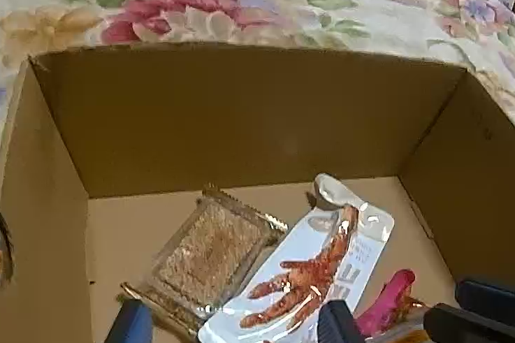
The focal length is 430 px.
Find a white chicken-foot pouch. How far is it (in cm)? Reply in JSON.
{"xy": [298, 288], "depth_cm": 26.7}
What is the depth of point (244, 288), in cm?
26.3
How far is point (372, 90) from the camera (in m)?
0.286
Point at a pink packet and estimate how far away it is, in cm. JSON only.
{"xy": [394, 288], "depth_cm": 28.4}
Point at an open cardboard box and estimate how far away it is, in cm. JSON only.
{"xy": [241, 114], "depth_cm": 27.8}
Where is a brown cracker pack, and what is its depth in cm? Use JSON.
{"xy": [212, 246], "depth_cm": 27.5}
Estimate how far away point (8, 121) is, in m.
0.175
